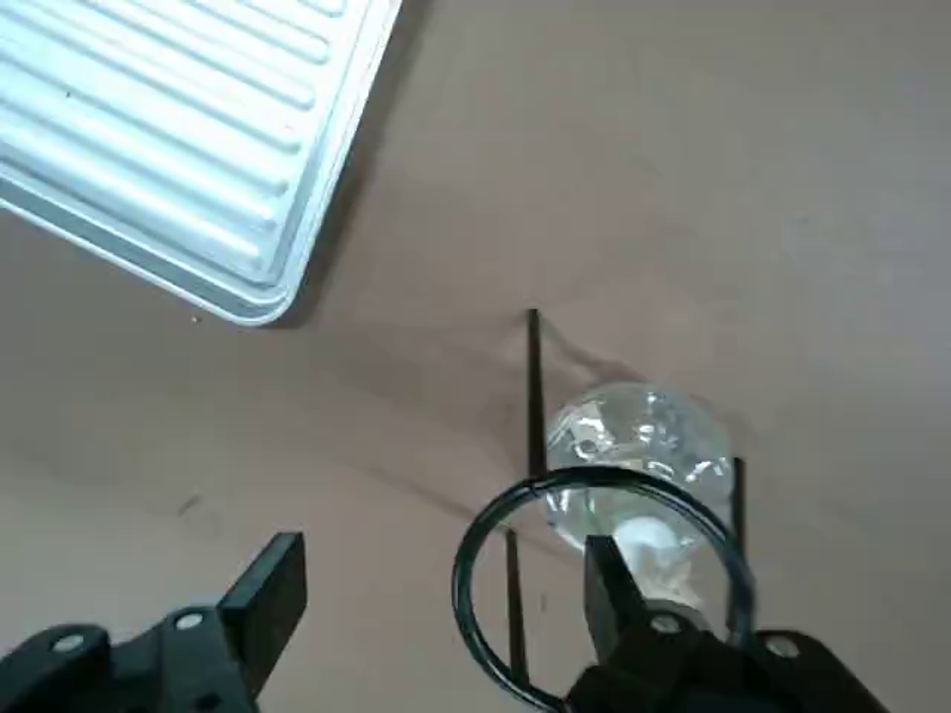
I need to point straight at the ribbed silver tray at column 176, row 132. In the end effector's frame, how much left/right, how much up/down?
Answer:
The alignment correction needed for the ribbed silver tray at column 176, row 132 in the gripper's own frame is 13.7cm left and 14.5cm up.
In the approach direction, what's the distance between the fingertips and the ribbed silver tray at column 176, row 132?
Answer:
About 13.2cm along the axis.
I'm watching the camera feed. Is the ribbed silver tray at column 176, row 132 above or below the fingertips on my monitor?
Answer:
The ribbed silver tray at column 176, row 132 appears above the fingertips in the image.
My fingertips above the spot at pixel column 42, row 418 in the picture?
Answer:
No.
